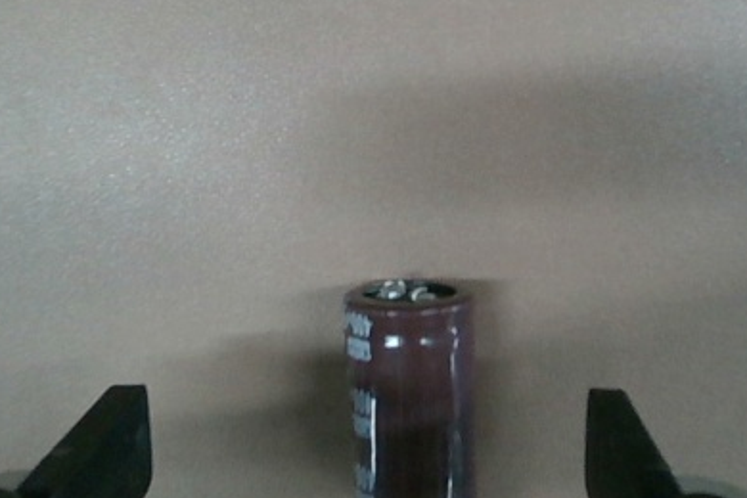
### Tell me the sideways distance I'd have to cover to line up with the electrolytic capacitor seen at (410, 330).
Right by 1.0 cm.

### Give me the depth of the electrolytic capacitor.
Around 15.4 cm.

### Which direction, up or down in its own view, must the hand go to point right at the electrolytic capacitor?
Up.

